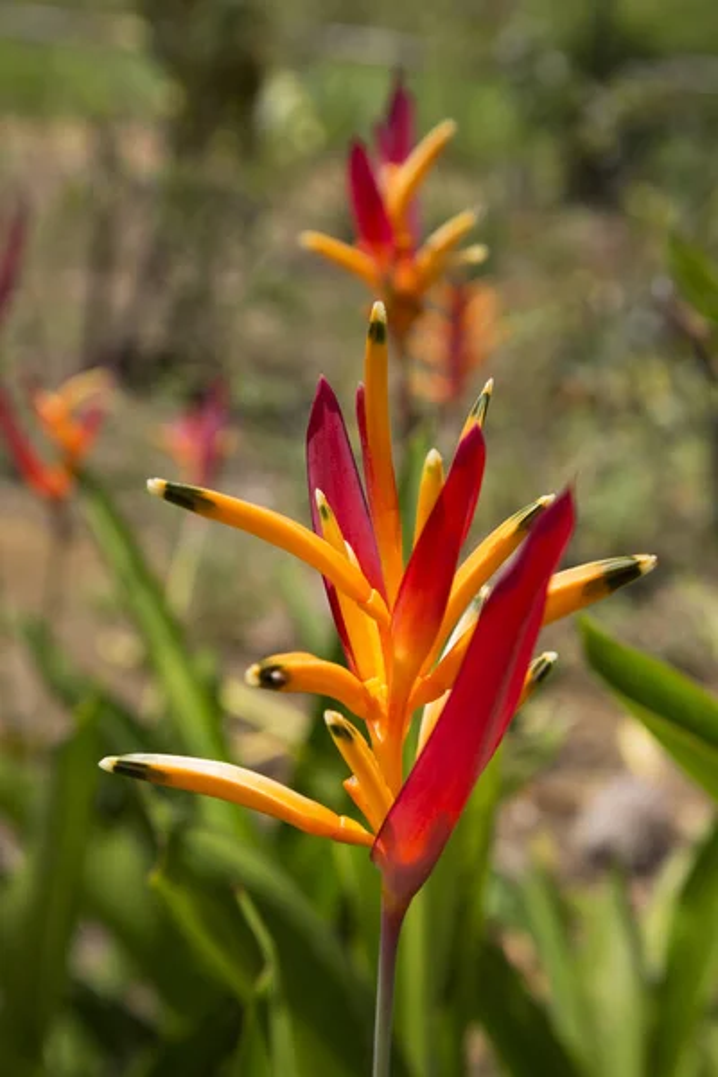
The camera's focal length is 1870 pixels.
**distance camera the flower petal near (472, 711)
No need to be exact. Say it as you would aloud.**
forty centimetres

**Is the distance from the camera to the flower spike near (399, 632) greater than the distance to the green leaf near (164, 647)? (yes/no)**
no

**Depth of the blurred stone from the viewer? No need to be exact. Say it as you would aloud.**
one hundred twenty centimetres

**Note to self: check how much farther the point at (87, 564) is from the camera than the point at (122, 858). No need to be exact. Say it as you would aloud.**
one hundred one centimetres

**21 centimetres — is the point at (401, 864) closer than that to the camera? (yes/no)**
no

